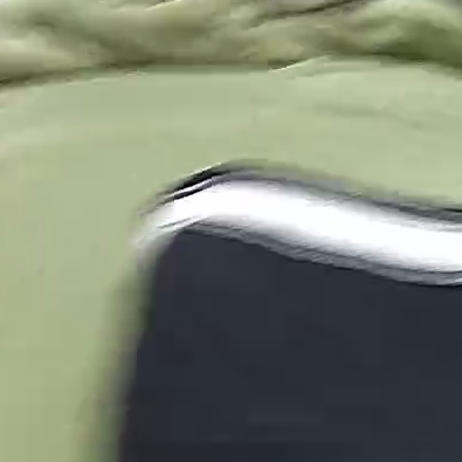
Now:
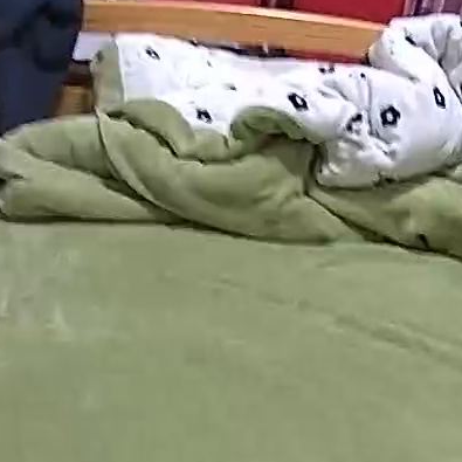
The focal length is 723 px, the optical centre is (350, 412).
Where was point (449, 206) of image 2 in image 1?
[422, 13]
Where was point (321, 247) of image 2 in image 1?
[288, 66]
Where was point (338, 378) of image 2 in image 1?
[300, 143]
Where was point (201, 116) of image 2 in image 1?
out of view
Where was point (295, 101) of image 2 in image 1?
out of view
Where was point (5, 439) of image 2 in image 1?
out of view
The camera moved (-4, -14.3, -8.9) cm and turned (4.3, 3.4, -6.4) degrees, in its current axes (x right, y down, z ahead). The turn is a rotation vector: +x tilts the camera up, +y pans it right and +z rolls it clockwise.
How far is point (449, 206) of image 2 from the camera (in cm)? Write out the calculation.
Match in image 1: (422, 13)
Lens distortion: too large to triangulate
Depth ≈ 87.9 cm
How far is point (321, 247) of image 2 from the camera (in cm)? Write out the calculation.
Match in image 1: (288, 66)
Lens distortion: too large to triangulate
Depth ≈ 86.3 cm
